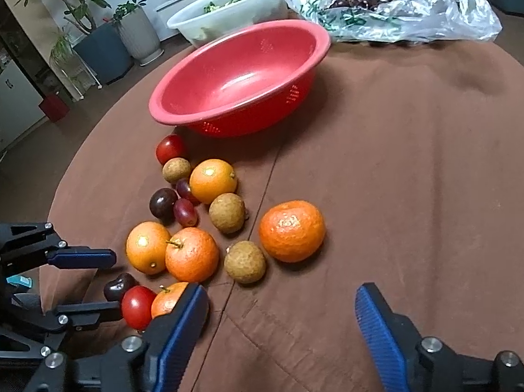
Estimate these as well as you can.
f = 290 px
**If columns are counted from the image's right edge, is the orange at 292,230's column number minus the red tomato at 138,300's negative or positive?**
Negative

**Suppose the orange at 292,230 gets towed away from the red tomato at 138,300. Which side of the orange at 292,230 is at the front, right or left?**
Right

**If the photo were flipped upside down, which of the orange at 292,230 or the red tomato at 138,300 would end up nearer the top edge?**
The red tomato

